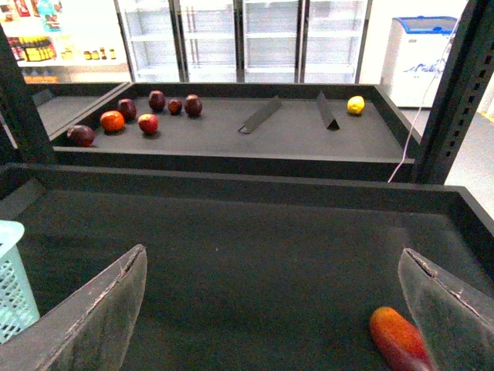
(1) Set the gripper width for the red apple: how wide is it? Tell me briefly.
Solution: The red apple: about 69 millimeters.
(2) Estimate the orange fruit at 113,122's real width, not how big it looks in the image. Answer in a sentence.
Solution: It measures about 81 millimeters.
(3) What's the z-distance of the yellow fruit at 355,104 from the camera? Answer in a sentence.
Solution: The depth is 1205 millimeters.
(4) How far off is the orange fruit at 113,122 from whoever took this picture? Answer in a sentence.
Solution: The depth is 1111 millimeters.
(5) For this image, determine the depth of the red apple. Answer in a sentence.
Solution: It's roughly 1080 millimeters from the lens.
